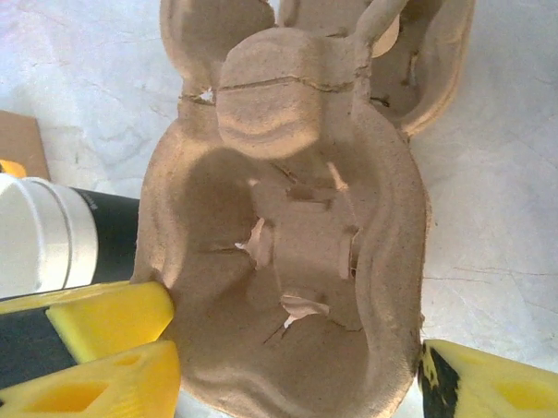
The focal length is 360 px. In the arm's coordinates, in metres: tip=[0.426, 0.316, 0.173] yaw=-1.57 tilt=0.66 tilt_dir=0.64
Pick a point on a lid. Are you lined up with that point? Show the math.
Lid: pixel (33, 231)
Where the gripper would land if it went straight down: (342, 328)
Gap right in the image: about -0.168 m
Gap up in the image: about 0.038 m
Image right, in the arm's axes = (cos(yaw), sin(yaw)) = (cos(-1.57), sin(-1.57)) = (0.001, -1.000)
Image up, in the arm's axes = (-sin(yaw), cos(yaw)) = (1.000, 0.001)
Move = gap right * image right + gap up * image up = -0.168 * (0.001, -1.000) + 0.038 * (1.000, 0.001) = (0.038, 0.168) m
Target = tip + move = (0.426, 0.316) + (0.038, 0.168) = (0.464, 0.484) m
Length of the move = sqrt(0.038^2 + 0.168^2) = 0.172 m
Lined up (within 0.02 m)? 0.172 >= 0.02, so no
